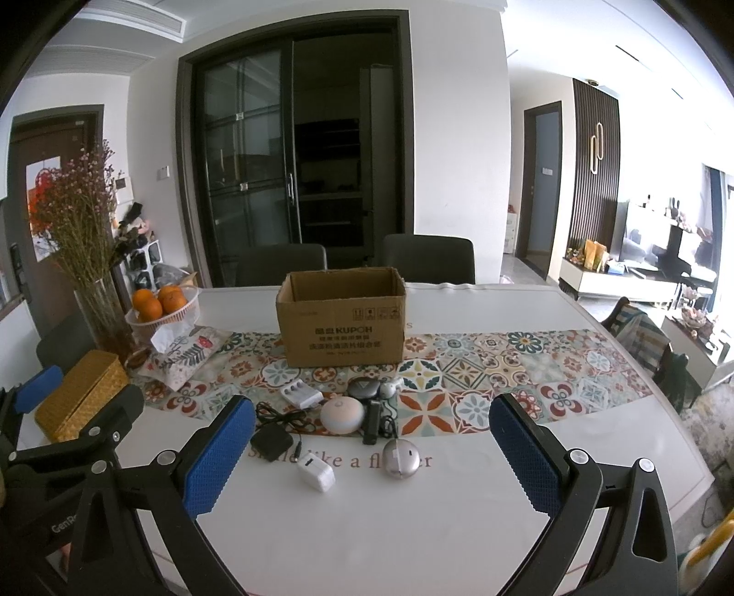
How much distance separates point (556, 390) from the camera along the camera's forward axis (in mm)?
458

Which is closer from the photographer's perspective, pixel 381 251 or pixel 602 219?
pixel 381 251

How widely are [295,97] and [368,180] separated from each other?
0.83m

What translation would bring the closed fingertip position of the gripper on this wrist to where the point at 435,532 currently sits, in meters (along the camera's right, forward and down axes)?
(0.078, 0.136, 0.231)

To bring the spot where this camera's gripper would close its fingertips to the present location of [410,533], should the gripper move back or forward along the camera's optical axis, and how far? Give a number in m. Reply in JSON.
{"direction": "forward", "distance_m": 0.138}

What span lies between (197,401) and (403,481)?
407mm

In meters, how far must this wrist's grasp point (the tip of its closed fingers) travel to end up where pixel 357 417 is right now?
0.31

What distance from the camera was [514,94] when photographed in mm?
2499

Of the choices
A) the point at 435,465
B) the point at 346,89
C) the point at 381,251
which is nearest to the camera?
the point at 435,465

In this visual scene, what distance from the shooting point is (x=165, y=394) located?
46.5cm

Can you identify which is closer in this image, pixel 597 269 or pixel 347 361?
pixel 347 361

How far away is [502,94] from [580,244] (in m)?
1.87

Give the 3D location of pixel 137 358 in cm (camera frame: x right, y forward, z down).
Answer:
(-58.9, 52.6, 10.8)

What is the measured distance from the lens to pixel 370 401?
43.8cm

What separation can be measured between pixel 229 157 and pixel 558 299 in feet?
6.61

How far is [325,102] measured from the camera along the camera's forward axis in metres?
1.51

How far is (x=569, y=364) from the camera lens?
518mm

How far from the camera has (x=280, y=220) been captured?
5.716 ft

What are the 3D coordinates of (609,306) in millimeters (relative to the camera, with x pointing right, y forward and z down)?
(2469, 2161, -95)

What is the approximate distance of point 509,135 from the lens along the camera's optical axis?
1.30 m

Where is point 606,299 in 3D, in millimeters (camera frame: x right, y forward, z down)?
(2459, 2193, -172)

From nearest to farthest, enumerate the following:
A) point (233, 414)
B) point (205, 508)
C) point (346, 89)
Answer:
point (205, 508) → point (233, 414) → point (346, 89)

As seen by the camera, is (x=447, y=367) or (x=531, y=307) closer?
(x=447, y=367)

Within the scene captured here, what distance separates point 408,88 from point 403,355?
1.51 metres

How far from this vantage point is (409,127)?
1328mm

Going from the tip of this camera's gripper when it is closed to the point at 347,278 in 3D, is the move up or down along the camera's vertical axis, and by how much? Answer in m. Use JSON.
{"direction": "up", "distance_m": 0.116}

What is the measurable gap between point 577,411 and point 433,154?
58.80 inches
